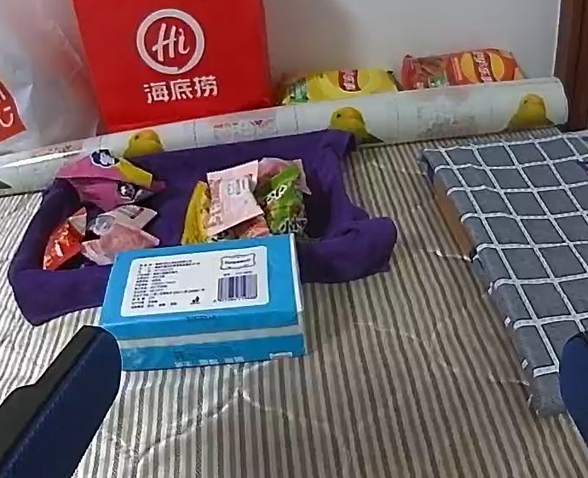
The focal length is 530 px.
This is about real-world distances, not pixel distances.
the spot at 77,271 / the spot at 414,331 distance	0.304 metres
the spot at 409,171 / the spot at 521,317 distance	0.272 metres
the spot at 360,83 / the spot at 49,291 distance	0.475 metres
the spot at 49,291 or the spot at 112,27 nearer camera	the spot at 49,291
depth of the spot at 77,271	0.458 metres
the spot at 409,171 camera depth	0.597 metres
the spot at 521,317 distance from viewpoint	0.366 metres
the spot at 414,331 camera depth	0.415 metres
